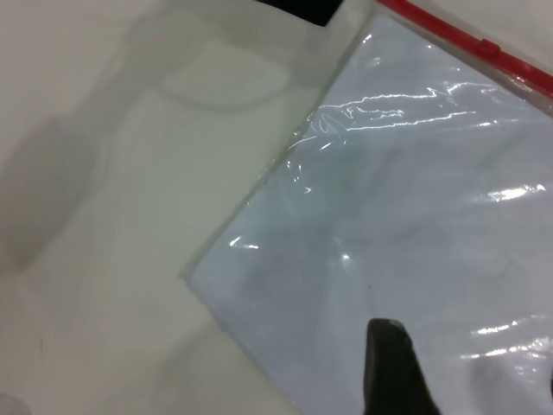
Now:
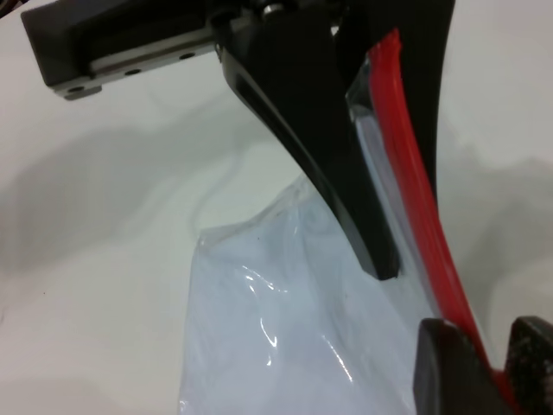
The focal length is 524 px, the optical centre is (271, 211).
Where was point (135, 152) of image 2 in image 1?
[96, 155]
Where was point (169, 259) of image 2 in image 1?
[168, 226]
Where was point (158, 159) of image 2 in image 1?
[120, 152]
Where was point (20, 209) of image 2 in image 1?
[13, 246]
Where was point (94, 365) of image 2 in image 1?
[143, 334]
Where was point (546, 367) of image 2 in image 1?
on the gripper
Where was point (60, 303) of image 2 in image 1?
[89, 302]
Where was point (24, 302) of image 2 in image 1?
[56, 317]
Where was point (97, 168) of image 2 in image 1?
[67, 182]
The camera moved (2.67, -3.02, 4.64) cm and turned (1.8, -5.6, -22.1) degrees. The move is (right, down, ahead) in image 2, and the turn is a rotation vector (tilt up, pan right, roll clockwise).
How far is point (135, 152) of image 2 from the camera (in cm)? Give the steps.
Match in image 1: (96, 155)
Lens distortion: small
Corrected for the turn = (96, 155) rotated by (-1.8, 5.6, 22.1) degrees = (180, 122)
Shift in x = 180 − 135 = 45 px
Pixels from centre = 180 − 271 = -91 px
Depth = (focal length × move right − pixels from centre × move ahead) ÷ shift = (524 × 2.67 − (-91) × 4.64) ÷ 45 = (1399.08 − (-422.24)) ÷ 45 = 1821.32 ÷ 45 = 40.5 cm
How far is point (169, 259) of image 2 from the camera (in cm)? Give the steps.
Match in image 1: (168, 226)
Lens distortion: small
Corrected for the turn = (168, 226) rotated by (-1.8, 5.6, 22.1) degrees = (218, 212)
Shift in x = 218 − 169 = 49 px
Pixels from centre = 218 − 271 = -53 px
Depth = (focal length × move right − pixels from centre × move ahead) ÷ shift = (524 × 2.67 − (-53) × 4.64) ÷ 49 = (1399.08 − (-245.92)) ÷ 49 = 1645 ÷ 49 = 33.6 cm
